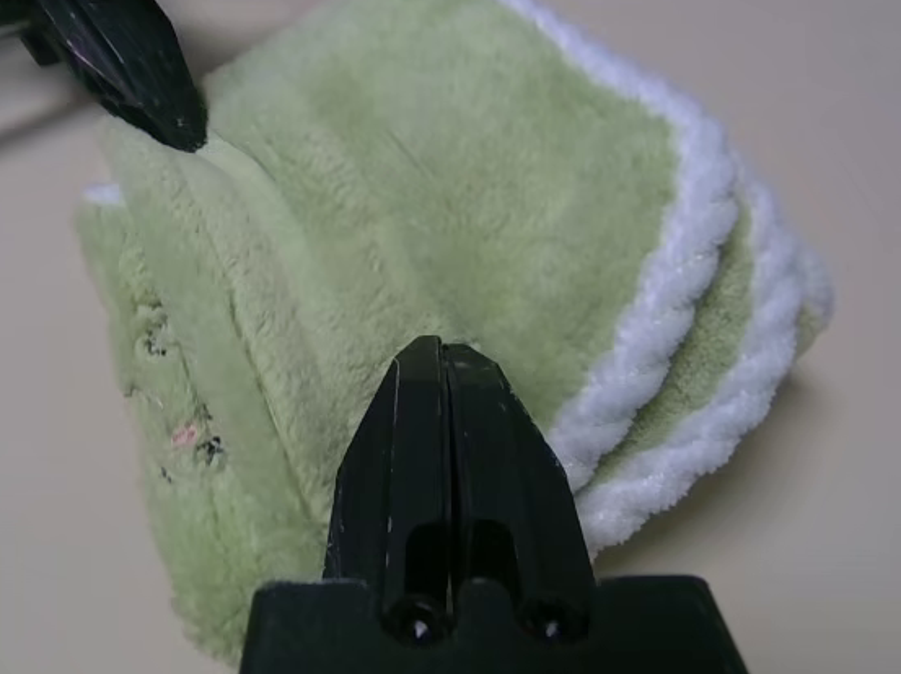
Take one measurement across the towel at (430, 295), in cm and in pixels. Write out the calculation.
Physical size ≈ 12.1 cm
Opposite edges: (142, 455), (724, 134)
Size in the image = √((724 − 142)² + (455 − 134)²) = 665 px
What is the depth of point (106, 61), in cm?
19.4
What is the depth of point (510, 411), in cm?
9.6
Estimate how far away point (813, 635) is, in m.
0.116
